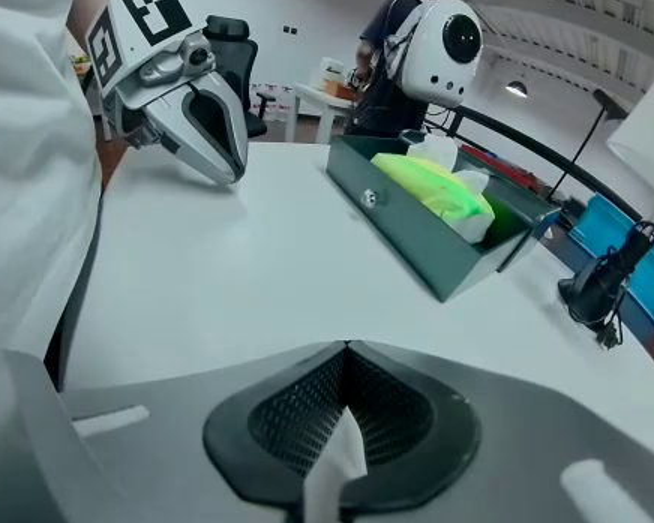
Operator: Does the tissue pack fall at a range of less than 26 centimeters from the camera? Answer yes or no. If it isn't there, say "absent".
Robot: Yes
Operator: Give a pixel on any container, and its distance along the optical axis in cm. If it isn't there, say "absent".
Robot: (420,245), 19 centimeters
